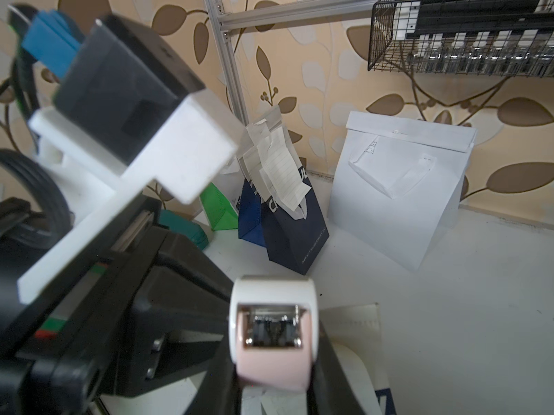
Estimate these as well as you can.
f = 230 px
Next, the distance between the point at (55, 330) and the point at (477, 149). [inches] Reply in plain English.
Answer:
Straight-line distance, the point at (55, 330) to the point at (477, 149): 27.7 inches.
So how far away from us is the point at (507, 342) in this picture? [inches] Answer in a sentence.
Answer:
The distance between the lens and the point at (507, 342) is 15.0 inches.
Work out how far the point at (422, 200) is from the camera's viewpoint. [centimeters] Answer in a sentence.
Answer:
Measured from the camera, the point at (422, 200) is 43.0 centimeters away.
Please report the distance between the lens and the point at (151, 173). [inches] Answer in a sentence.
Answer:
The point at (151, 173) sits 2.9 inches from the camera.
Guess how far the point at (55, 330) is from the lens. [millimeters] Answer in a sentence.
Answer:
The range from the camera to the point at (55, 330) is 79 millimeters.
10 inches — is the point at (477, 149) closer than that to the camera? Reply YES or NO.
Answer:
NO.
